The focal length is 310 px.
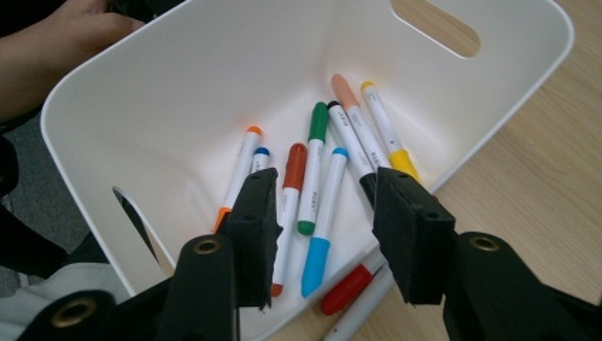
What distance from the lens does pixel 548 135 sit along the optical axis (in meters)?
0.298

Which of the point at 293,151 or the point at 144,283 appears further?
the point at 293,151

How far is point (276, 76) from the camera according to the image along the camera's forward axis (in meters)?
0.292

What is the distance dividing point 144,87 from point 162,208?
8.9cm

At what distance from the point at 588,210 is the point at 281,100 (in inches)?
11.51

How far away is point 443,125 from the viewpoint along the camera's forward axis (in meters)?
0.284

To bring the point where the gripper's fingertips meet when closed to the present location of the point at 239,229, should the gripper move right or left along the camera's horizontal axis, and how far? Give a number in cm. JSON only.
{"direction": "left", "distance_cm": 2.3}

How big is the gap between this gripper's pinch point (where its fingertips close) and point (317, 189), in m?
0.172

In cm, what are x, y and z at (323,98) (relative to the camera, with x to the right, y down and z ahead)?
(2.4, -7.6, 32.8)

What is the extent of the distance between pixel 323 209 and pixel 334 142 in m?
0.072

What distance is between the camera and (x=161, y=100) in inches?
8.89

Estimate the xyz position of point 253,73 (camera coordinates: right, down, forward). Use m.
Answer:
(-0.041, -0.086, 0.272)

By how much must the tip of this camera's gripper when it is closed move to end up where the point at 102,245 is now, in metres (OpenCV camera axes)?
(-0.093, 0.025, 0.019)

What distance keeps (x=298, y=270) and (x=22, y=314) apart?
0.924 ft

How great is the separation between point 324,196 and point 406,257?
20.2cm

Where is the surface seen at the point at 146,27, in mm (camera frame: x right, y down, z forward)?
(-93, -87, 186)

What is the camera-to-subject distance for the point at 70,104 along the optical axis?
0.571 feet

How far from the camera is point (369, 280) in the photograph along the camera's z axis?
244 mm

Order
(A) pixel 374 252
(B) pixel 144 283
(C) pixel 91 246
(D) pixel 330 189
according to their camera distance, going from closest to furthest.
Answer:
(B) pixel 144 283 < (A) pixel 374 252 < (D) pixel 330 189 < (C) pixel 91 246

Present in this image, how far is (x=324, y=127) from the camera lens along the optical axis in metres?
0.306

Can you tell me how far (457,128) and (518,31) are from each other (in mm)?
95

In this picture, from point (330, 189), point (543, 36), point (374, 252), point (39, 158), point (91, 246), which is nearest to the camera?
point (543, 36)

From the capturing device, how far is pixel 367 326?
0.788 ft

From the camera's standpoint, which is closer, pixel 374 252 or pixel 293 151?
pixel 374 252

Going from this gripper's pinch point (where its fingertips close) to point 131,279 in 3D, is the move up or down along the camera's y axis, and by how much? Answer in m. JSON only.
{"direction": "down", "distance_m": 0.039}

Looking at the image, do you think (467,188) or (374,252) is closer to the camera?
(374,252)

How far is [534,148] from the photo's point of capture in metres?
0.293
